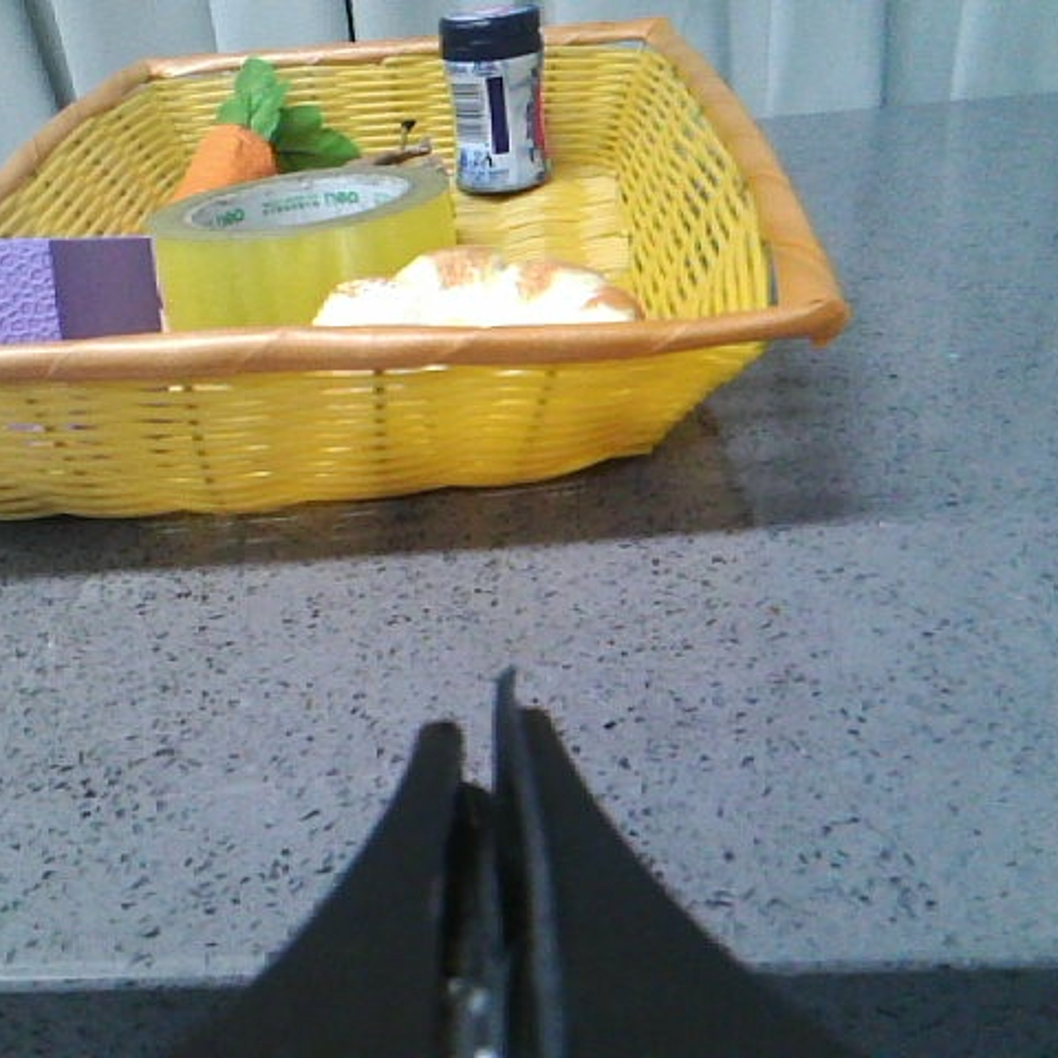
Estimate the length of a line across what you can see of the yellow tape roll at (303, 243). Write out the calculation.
Physical span ≈ 10.0 cm
Opposite edges: (160, 276), (452, 217)
Span in pixels = √((452 - 160)² + (276 - 217)²) = 298 px
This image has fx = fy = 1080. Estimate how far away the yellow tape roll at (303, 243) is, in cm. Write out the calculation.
Distance = focal length × physical span / span in pixels = 1080 × 10.0 / 298 = 36.2 cm
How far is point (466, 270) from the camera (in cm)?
30.2
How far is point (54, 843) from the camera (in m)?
0.210
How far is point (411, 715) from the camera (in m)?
0.231
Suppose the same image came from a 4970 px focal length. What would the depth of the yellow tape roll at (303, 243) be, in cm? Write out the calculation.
Distance = focal length × physical span / span in pixels = 4970 × 10.0 / 298 = 166.8 cm
